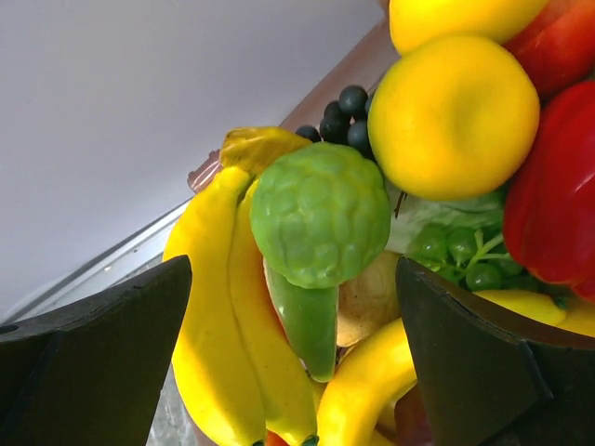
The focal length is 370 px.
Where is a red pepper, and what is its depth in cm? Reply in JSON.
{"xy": [553, 204], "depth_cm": 14.5}
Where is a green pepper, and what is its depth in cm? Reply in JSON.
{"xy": [312, 321], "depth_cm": 20.6}
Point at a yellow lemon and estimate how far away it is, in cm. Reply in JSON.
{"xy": [456, 116], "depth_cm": 14.9}
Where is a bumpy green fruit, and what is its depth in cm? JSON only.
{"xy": [321, 214], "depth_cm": 16.0}
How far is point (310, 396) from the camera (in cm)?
20.6
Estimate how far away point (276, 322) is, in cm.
22.7
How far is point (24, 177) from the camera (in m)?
0.30
